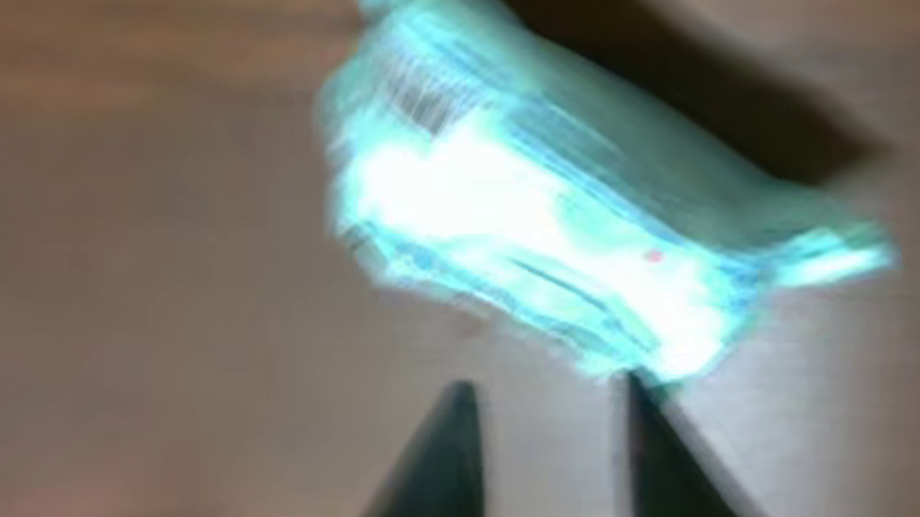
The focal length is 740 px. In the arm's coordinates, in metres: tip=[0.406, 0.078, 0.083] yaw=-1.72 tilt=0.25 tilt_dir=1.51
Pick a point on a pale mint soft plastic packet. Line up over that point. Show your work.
Pale mint soft plastic packet: pixel (542, 200)
Going straight down, the gripper lands at: (603, 228)
Offset right in the picture ≈ -0.012 m
Offset up in the picture ≈ 0.004 m
Picture right, in the arm's axes = (cos(yaw), sin(yaw)) = (cos(-1.72), sin(-1.72)) = (-0.149, -0.989)
Picture up, in the arm's axes = (-sin(yaw), cos(yaw)) = (0.989, -0.149)
Move = offset right * picture right + offset up * picture up = -0.012 * (-0.149, -0.989) + 0.004 * (0.989, -0.149) = (0.006, 0.011) m
Goal = tip + move = (0.406, 0.078) + (0.006, 0.011) = (0.412, 0.089) m
Length of the move = sqrt(0.006^2 + 0.011^2) = 0.013 m
Already lined up (within 0.02 m)? 0.013 < 0.02, so yes
